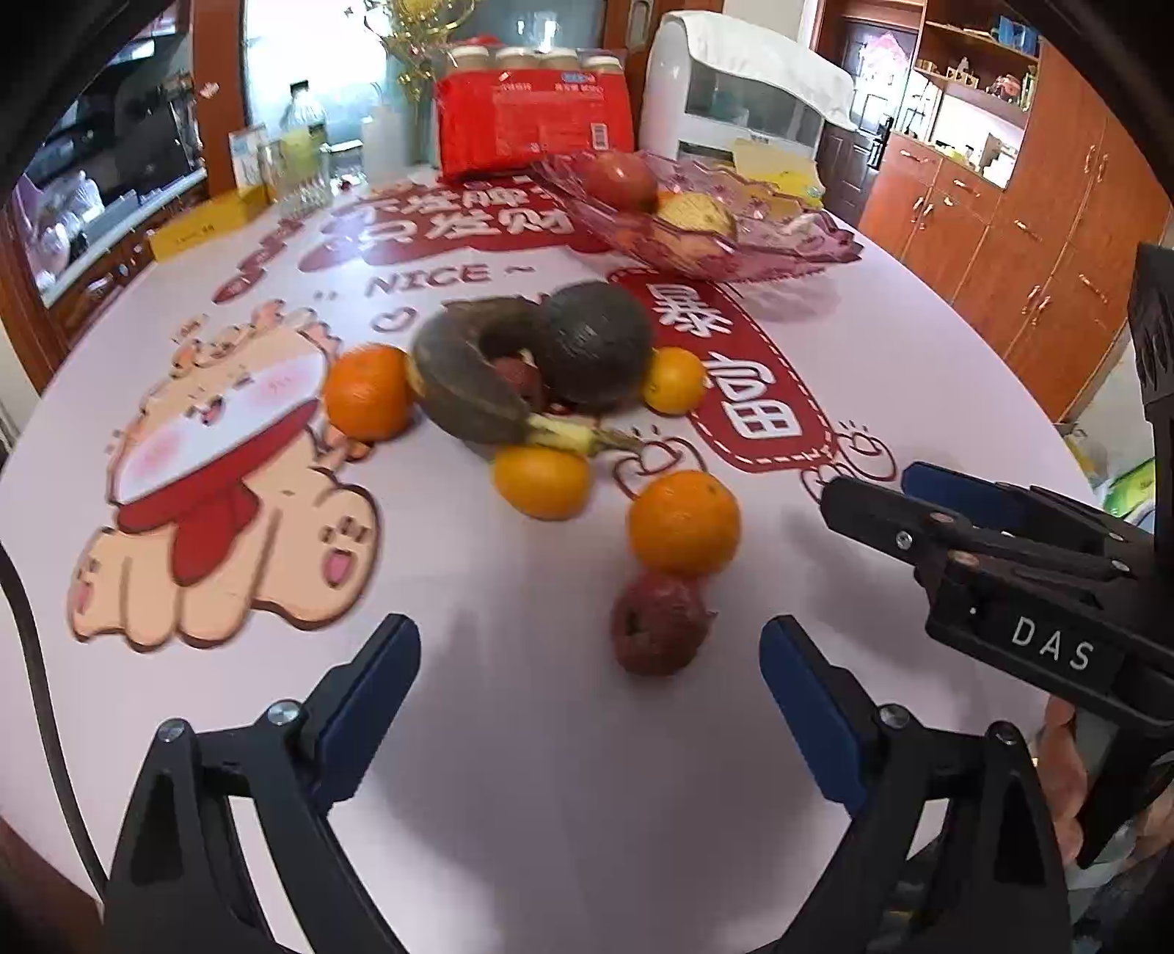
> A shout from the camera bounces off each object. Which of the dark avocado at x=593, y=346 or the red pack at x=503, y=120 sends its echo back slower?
the red pack
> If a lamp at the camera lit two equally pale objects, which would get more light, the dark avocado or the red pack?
the dark avocado
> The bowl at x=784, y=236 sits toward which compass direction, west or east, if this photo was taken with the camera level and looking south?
west
